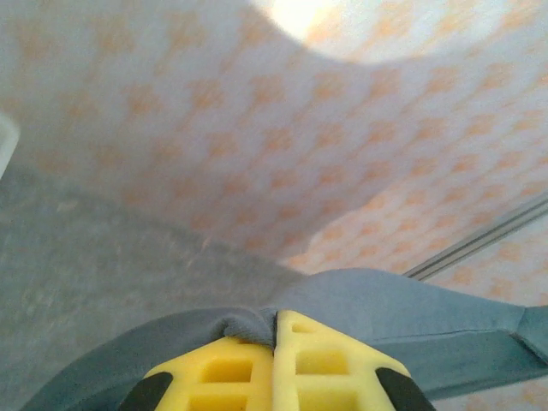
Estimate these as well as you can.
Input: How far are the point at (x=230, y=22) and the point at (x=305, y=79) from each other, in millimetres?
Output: 135 millimetres
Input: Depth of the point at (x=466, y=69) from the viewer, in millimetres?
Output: 527 millimetres
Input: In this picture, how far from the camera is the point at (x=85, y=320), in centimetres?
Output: 47.8 centimetres
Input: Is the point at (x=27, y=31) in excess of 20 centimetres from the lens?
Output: Yes
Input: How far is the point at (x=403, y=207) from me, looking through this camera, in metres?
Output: 0.760 metres
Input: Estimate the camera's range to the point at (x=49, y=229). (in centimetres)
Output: 52.0 centimetres
